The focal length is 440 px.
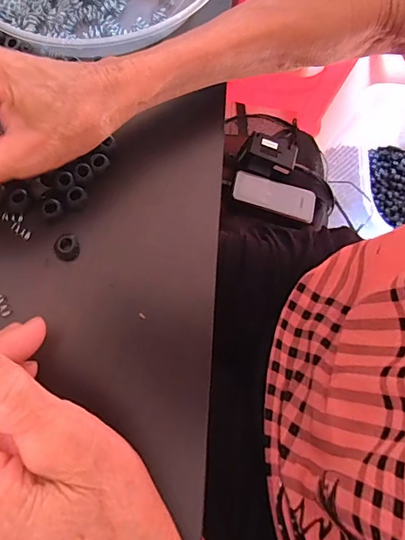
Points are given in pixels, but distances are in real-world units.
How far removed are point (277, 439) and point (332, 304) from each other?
0.13 metres

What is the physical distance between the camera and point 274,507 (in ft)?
1.36

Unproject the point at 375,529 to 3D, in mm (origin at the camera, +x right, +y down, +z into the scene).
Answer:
(91, 135, 323)

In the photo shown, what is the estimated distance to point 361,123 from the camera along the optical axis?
1.17 metres

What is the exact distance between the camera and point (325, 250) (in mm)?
523

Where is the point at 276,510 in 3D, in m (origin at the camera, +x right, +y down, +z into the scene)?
(0.047, 0.168, 0.414)

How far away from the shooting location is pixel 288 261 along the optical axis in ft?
1.68

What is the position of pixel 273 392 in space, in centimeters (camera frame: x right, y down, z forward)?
(5.3, 9.2, 44.0)

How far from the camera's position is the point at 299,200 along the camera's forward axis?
0.74 metres

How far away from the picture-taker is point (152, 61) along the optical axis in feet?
0.75

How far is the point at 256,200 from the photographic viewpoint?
720mm

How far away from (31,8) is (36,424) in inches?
11.63

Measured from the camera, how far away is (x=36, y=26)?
29.5cm

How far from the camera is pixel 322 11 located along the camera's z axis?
0.27 metres

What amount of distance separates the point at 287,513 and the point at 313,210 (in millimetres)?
450
